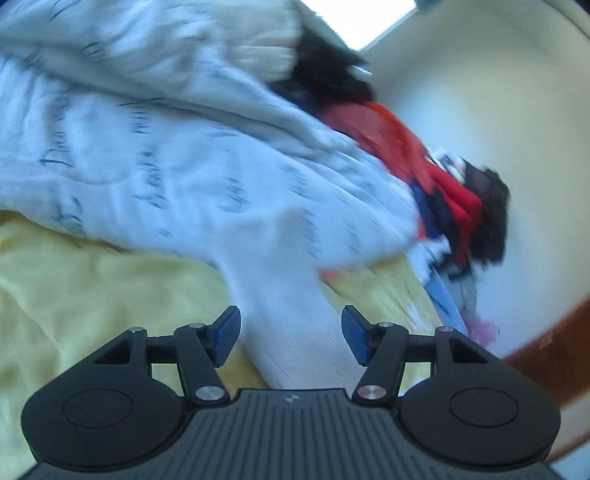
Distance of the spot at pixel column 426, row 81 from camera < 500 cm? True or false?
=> True
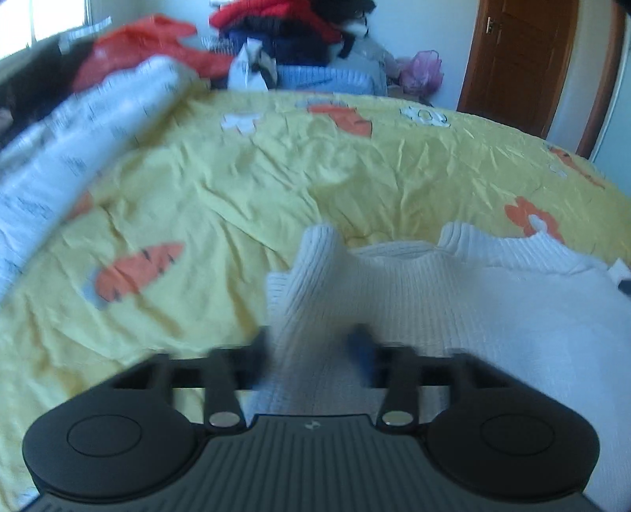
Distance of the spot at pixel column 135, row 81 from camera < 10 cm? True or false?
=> False
